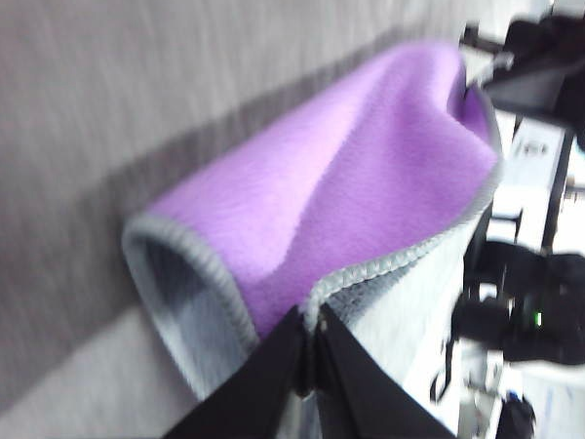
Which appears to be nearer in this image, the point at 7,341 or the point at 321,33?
the point at 7,341

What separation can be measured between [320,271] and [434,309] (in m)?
0.356

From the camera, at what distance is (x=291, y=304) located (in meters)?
0.127

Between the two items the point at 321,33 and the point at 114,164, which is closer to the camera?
the point at 114,164

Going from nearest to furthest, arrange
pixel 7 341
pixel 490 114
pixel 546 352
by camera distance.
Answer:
pixel 7 341 → pixel 490 114 → pixel 546 352

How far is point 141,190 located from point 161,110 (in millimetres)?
23

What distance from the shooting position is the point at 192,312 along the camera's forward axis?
5.08 inches

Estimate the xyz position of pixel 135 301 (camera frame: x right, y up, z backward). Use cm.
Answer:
(-4.4, -2.3, -12.5)

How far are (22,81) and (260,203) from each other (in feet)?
0.222

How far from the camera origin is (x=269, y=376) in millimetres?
86

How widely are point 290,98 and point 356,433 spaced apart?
0.429 ft

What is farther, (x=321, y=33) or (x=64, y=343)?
(x=321, y=33)

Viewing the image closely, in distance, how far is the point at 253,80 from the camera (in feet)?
0.501

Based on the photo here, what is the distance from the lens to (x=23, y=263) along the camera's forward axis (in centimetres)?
9.9

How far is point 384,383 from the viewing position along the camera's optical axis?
8.4 centimetres

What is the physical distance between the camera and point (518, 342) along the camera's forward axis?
528 millimetres

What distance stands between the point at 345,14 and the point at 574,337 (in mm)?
470

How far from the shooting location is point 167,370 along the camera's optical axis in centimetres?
14.0

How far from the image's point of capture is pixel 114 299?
0.393 feet

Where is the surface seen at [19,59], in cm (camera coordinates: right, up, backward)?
(-5.5, 3.3, -9.1)

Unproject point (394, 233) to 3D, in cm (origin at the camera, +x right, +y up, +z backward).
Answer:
(3.7, -0.5, -15.9)

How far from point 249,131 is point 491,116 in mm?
153

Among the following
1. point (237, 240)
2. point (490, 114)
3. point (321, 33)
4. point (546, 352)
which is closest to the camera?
point (237, 240)
